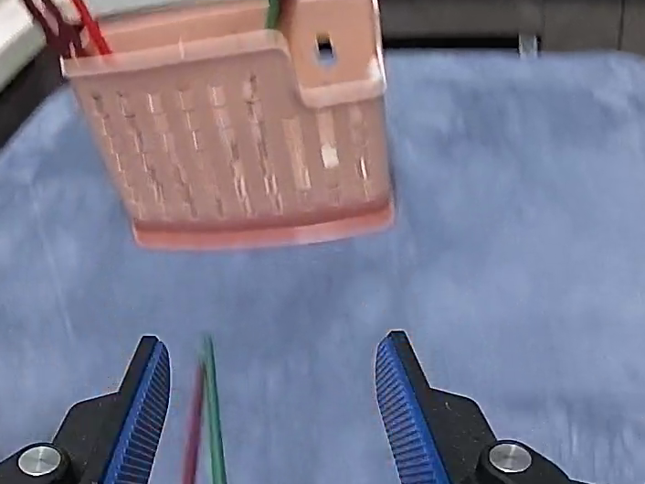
Planning a pinch grasp on the pink utensil holder seen at [235, 135]: how wide is it? Use centimeters. Format: JSON -> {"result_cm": 17.9}
What's the distance to the red chopstick seen at [93, 24] from the camera position? Use centimeters. Format: JSON -> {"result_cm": 35.0}
So how far is the red chopstick seen at [93, 24] from the blue cloth seen at [580, 267]? Use centimeters. Format: JSON -> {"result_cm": 35.1}
